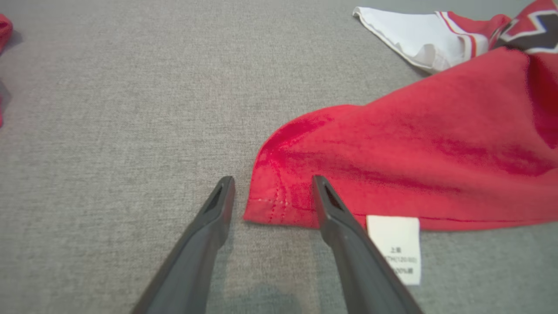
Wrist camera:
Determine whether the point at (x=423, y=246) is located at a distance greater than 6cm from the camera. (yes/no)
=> Yes.
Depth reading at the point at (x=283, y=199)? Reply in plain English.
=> The depth is 10.5cm.
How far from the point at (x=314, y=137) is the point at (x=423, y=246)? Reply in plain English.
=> It's about 8.3cm.
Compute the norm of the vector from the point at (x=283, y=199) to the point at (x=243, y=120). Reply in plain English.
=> I'd say 6.0cm.
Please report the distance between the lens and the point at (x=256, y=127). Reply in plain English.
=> I'd say 13.3cm.
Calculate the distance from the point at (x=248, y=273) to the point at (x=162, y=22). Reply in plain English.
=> Around 22.0cm.
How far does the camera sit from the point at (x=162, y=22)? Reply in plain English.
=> Its depth is about 18.6cm.
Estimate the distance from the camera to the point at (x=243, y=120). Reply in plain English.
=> Its depth is about 13.5cm.
